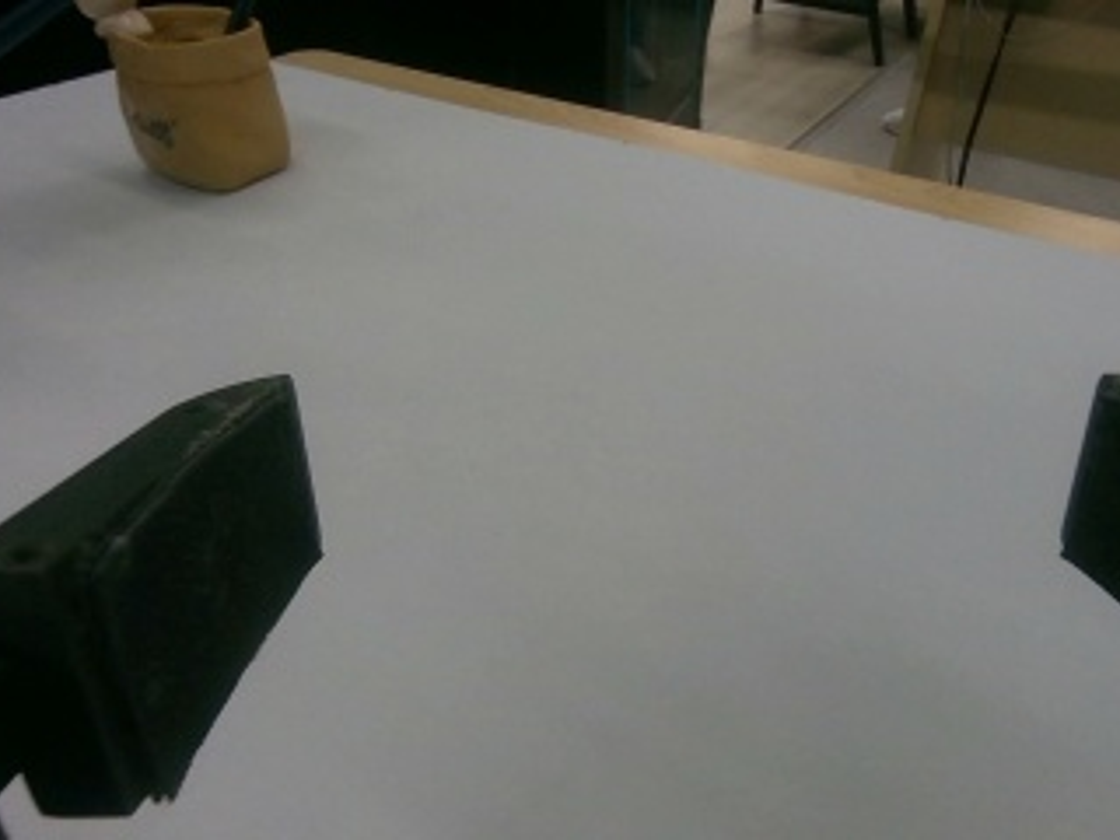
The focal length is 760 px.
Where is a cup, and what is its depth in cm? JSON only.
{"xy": [204, 96], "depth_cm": 38.5}
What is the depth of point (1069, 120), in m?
1.363
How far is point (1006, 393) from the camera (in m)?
0.297
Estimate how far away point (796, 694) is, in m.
0.198
